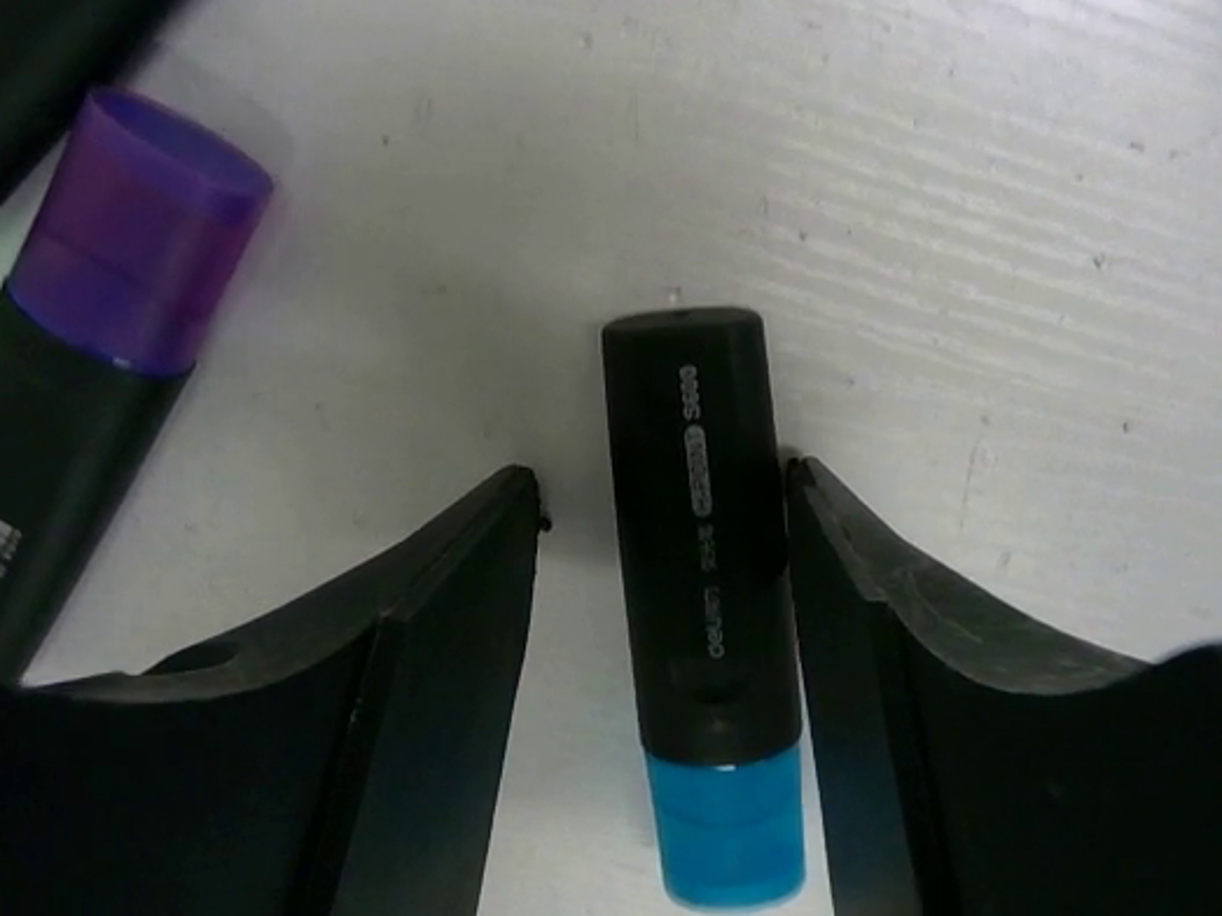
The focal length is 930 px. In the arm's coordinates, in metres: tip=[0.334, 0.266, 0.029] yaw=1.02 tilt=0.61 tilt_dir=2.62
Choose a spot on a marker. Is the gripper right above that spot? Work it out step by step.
Marker: pixel (153, 209)
Going straight down, the gripper lands at: (661, 481)
Gap right in the picture ~ -0.065 m
Gap up in the picture ~ 0.047 m
Picture right, in the arm's axes = (cos(yaw), sin(yaw)) = (cos(1.02), sin(1.02)) = (0.523, 0.852)
Picture up, in the arm's axes = (-sin(yaw), cos(yaw)) = (-0.852, 0.523)
Move = gap right * picture right + gap up * picture up = -0.065 * (0.523, 0.852) + 0.047 * (-0.852, 0.523) = (-0.074, -0.031) m
Goal = tip + move = (0.334, 0.266) + (-0.074, -0.031) = (0.260, 0.235) m
Length of the move = sqrt((-0.074)**2 + (-0.031)**2) = 0.080 m
Lined up (within 0.02 m)? 0.080 >= 0.02, so no
